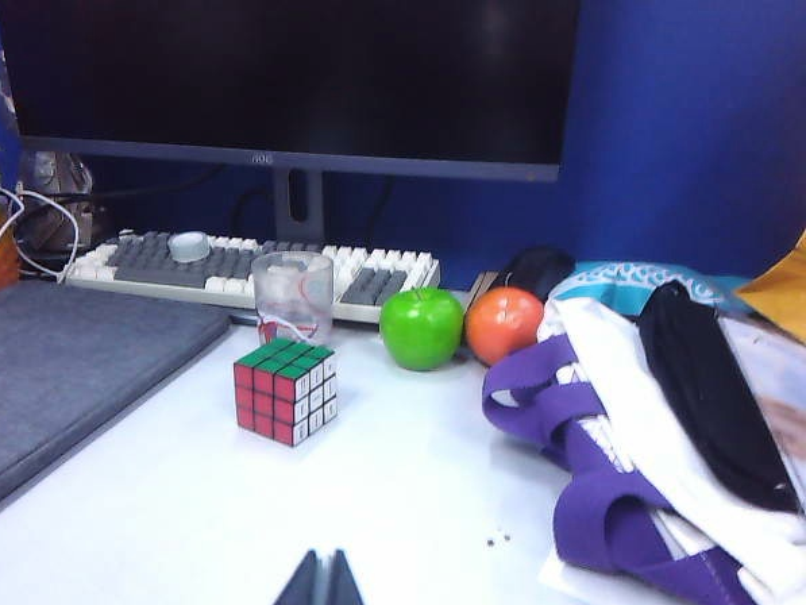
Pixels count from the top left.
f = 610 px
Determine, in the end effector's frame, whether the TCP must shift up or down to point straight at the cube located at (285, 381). down
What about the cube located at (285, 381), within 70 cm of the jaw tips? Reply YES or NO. YES
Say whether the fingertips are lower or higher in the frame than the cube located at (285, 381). lower
